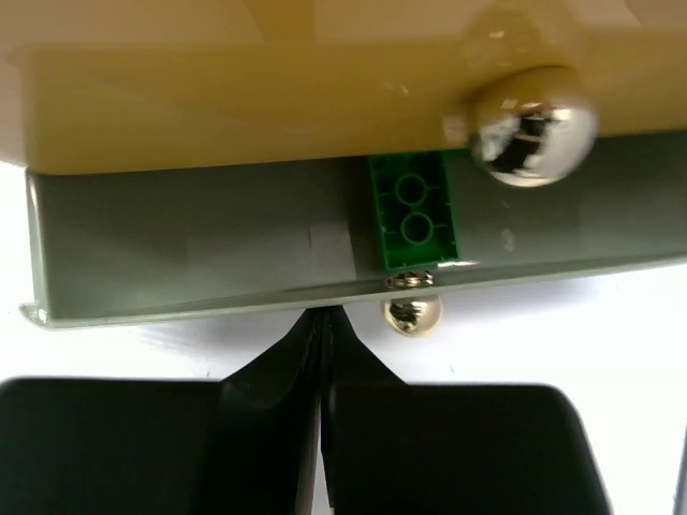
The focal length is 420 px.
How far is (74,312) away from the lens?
0.357 ft

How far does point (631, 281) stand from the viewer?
23.4 cm

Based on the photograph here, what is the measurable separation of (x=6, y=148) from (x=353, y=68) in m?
0.07

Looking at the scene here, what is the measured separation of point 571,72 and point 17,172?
0.737ft

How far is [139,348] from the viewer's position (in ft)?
0.65

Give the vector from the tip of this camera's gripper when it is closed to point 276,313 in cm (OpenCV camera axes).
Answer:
(-2.7, 0.8, 5.8)

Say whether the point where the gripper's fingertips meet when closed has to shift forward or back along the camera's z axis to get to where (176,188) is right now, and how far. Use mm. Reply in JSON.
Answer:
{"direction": "back", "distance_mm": 18}

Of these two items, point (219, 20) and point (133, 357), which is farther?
point (133, 357)

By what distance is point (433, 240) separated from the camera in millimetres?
147

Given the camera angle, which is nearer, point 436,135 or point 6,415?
point 6,415

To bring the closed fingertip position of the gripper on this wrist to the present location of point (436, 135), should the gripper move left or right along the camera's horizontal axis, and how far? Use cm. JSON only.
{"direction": "right", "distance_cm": 2.9}

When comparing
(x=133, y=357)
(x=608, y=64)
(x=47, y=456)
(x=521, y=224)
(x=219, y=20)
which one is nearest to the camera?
(x=47, y=456)

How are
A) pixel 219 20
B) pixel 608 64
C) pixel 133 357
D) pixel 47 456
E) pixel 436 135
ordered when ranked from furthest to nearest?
1. pixel 133 357
2. pixel 436 135
3. pixel 608 64
4. pixel 219 20
5. pixel 47 456

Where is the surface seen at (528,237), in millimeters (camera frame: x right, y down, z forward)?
(70, -10, 160)

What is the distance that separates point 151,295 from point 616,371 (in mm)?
241

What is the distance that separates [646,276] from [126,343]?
0.28 meters

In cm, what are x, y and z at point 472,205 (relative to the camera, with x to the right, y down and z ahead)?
(4.8, -2.2, 15.7)

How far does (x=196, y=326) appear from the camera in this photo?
0.20 meters

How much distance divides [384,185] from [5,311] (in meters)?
0.18

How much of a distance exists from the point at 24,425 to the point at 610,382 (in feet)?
0.88

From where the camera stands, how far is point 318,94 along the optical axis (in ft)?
0.25

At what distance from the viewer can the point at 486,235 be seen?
0.514ft

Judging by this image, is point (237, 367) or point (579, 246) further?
point (237, 367)

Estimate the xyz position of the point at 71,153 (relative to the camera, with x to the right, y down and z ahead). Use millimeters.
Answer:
(-60, -24, 92)

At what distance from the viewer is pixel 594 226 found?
163 millimetres

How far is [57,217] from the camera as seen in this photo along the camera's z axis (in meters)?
0.11

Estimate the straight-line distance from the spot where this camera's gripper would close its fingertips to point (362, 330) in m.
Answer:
0.07
